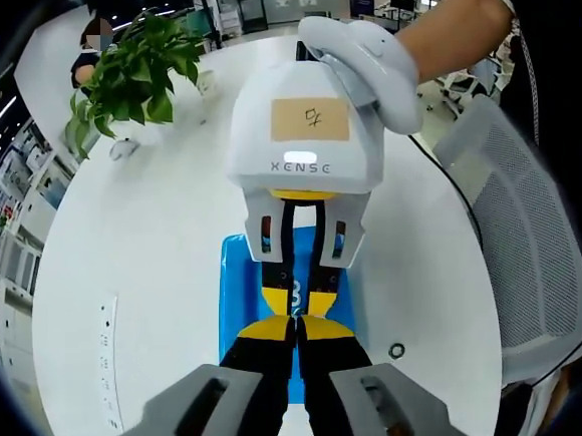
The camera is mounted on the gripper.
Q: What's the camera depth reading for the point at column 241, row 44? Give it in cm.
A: 106.7 centimeters
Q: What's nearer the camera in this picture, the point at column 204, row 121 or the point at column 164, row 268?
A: the point at column 164, row 268
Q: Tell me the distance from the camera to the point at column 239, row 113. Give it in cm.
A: 7.0 centimeters
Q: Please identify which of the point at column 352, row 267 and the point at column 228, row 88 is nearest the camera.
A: the point at column 352, row 267
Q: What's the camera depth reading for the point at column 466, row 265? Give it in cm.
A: 21.1 centimeters
